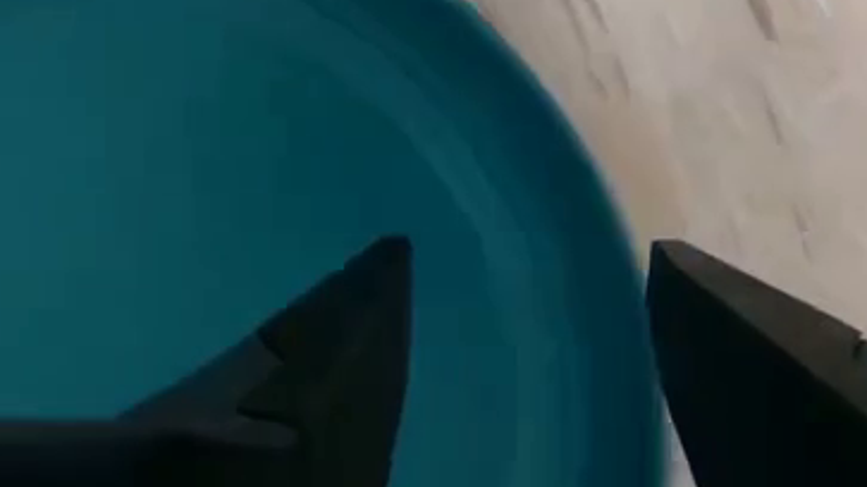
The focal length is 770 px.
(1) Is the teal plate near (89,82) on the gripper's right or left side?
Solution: I'd say left.
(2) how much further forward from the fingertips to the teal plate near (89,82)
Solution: Close to 41 millimeters.
